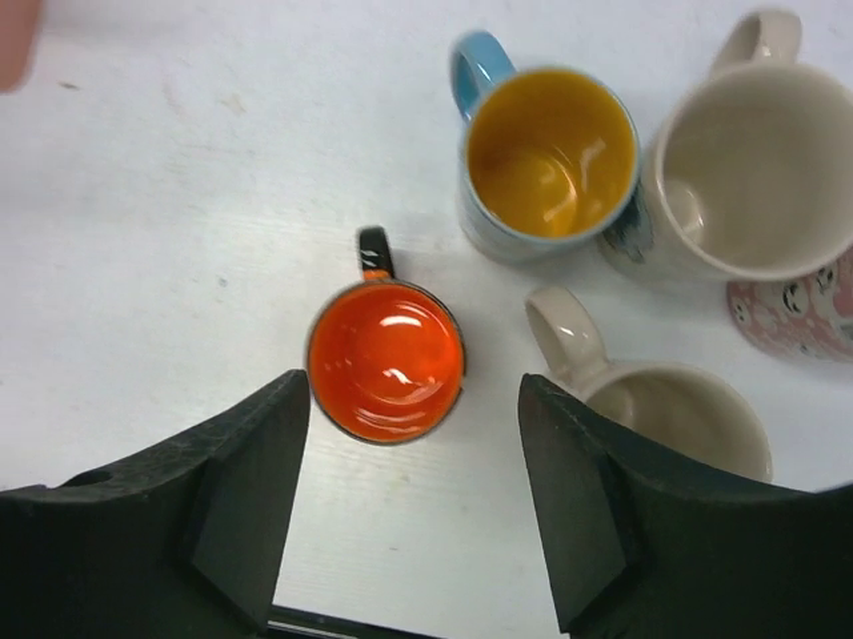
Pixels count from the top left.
Prompt: Counting pixel columns from the left edge, does the pink ghost mug seen at (795, 318) come after the middle column?
Response: Yes

Prompt: Scanning this image right to left, as in Arabic, would you reach the handle seen at (768, 33) before or after the centre?
Response: Before

